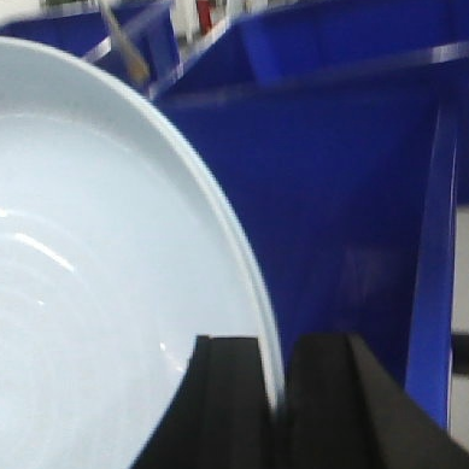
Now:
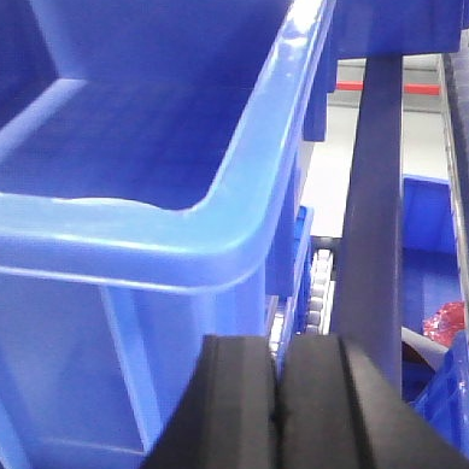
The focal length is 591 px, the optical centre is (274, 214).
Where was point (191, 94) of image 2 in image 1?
[306, 250]
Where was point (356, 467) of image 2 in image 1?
on the gripper
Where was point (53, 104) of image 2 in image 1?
hidden
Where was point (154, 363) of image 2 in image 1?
out of view
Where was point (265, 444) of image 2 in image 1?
on the gripper
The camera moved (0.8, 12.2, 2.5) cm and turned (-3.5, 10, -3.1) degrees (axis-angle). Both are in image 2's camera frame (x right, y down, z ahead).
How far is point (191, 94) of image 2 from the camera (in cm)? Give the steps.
In image 1: (306, 250)
Lens distortion: small
Without the rotation = (306, 250) rotated by (3.5, -10, 3.1) degrees = (202, 213)
Disparity in y = 213 - 94 = 119 px
Pixels from centre = 213 - 214 = -1 px
Depth = (focal length * move down - pixels from centre * move ahead) / disparity = (591 * 12.2 - (-1) * 2.5) / 119 = (7210.2 - (-2.5)) / 119 = 7212.7 / 119 = 60.6 cm
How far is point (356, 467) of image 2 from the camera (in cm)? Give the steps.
In image 1: it moves with the camera, so can't triangulate
Depth by eye ≈ 7.7 cm
